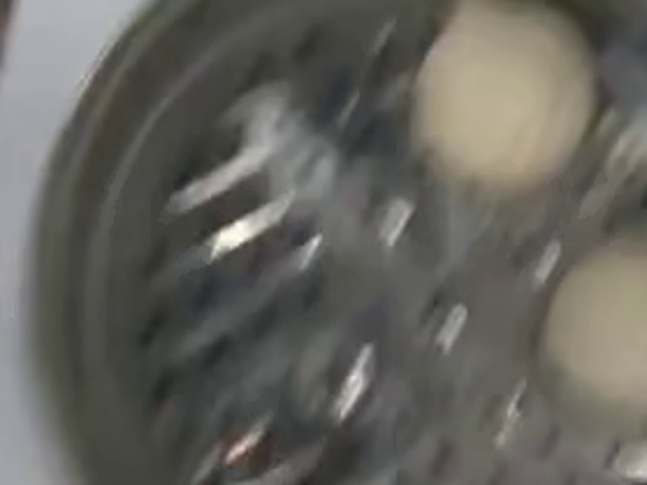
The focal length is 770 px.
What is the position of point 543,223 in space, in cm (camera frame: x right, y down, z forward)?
(9.9, -0.8, 33.7)

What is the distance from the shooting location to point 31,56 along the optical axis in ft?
1.58

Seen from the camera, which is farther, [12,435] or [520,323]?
[12,435]

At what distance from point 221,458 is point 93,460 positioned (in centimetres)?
5.4

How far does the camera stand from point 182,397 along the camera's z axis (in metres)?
0.33

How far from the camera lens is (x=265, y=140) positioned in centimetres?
33.8

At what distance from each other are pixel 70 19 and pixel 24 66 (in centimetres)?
3.9

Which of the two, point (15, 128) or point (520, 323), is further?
point (15, 128)

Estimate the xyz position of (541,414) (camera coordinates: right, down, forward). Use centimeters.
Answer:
(9.7, 7.6, 32.7)

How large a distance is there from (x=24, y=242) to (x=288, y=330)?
21.2 cm

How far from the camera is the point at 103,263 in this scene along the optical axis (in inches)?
12.43

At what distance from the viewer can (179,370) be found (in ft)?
1.08

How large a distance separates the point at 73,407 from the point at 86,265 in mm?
55

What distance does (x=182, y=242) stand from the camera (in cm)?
33.3

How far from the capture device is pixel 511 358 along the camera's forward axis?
13.03 inches

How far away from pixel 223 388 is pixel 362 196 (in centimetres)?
10.2

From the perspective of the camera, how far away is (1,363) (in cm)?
46.0

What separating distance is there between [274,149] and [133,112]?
0.06m

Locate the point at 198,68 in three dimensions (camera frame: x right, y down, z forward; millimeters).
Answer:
(-49, -69, 321)

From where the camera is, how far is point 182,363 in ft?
1.08
